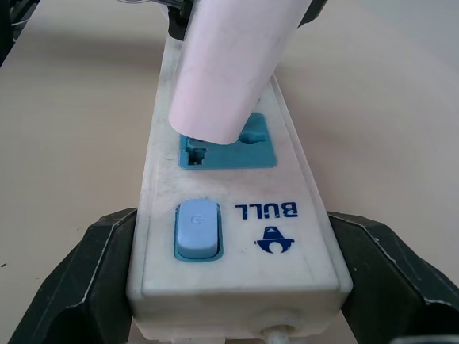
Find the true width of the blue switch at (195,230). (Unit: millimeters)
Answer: 12 millimeters or so.
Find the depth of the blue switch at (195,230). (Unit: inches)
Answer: 3 inches or so.
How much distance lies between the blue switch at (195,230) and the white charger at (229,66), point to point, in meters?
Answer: Best guess: 0.04 meters.
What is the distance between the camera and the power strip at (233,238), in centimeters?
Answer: Close to 8 centimeters.
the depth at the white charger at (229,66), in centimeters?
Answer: Estimated at 8 centimeters.
